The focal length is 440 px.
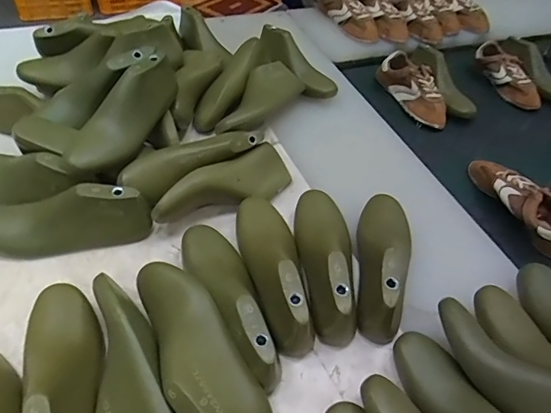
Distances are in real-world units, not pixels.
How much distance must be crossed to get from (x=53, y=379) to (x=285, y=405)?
0.789 ft

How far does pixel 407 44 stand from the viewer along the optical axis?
43.22 inches

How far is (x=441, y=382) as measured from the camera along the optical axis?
0.467m

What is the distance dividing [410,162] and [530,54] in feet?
2.093

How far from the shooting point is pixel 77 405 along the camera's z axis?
1.437 feet

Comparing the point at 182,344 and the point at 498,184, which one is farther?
the point at 498,184

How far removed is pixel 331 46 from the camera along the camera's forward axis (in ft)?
3.605

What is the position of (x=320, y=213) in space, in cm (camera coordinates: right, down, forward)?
(6.1, 1.0, 59.7)

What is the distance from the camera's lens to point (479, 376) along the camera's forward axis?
0.470 meters

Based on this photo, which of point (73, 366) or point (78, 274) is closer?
point (73, 366)

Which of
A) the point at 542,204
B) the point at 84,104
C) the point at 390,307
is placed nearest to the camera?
the point at 390,307

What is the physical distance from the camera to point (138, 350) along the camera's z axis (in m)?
0.446

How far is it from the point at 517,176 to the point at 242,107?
518 mm

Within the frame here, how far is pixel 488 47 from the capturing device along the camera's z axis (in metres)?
1.118

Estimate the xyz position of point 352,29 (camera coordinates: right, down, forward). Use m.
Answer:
(0.190, -0.436, 1.075)

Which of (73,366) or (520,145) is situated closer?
(73,366)

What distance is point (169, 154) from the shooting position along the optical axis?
634 mm

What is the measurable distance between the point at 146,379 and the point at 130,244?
220mm

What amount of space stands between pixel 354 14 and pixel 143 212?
2.645 ft

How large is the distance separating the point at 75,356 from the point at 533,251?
698 mm

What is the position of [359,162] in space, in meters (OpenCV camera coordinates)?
(0.163, -0.086, 0.853)

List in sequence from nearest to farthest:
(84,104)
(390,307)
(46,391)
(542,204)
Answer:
(46,391) → (390,307) → (84,104) → (542,204)

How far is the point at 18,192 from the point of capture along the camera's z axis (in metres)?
0.623
